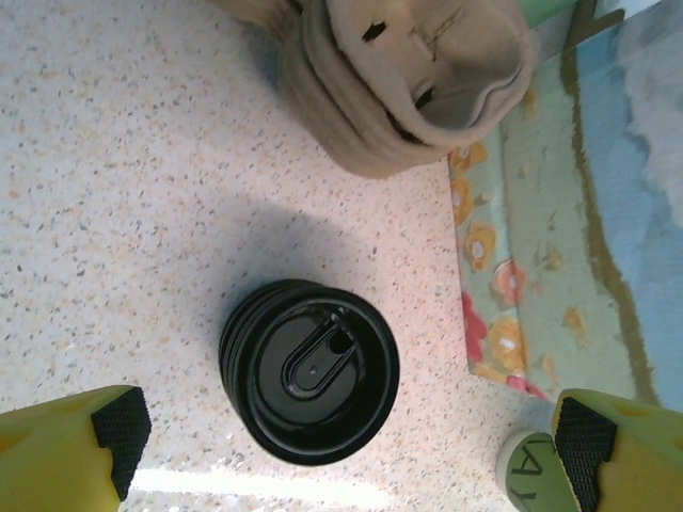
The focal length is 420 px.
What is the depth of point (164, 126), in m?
0.25
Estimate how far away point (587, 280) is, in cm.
22.3
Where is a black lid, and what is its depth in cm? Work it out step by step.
Position in the image: (310, 354)
Opposite edges: (285, 460), (328, 288)
Apparent size = √((328 − 285)² + (460 − 288)²) = 177 px
Real size ≈ 8.7 cm
Depth = focal length × real size ÷ apparent size = 420 × 8.7 ÷ 177 = 20.6 cm
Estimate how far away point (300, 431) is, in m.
0.22
